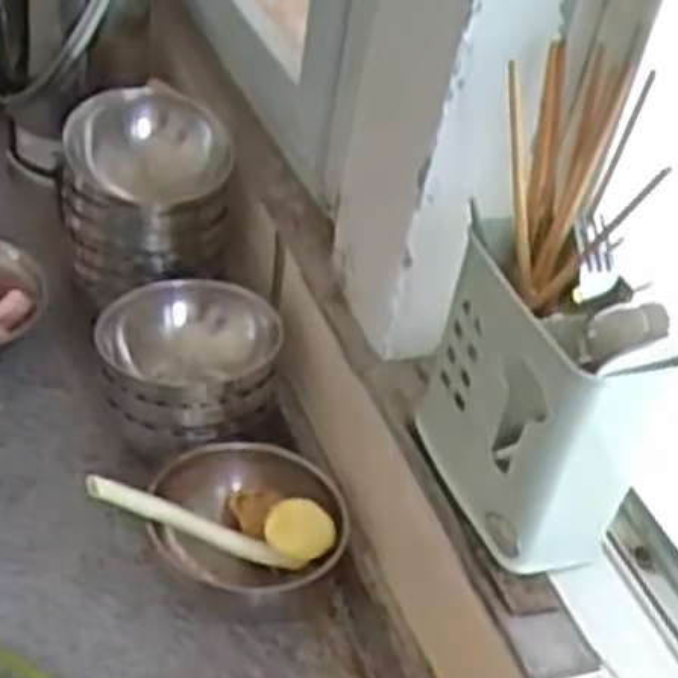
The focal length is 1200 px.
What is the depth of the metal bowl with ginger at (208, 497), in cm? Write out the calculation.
Edges: (145, 524), (351, 523)
True size ≈ 15.2 cm
Size in the image = sqrt((351 - 145)^2 + (524 - 523)^2) = 206 px
Distance = focal length * true size / size in the image = 1200 * 15.2 / 206 = 88.5 cm
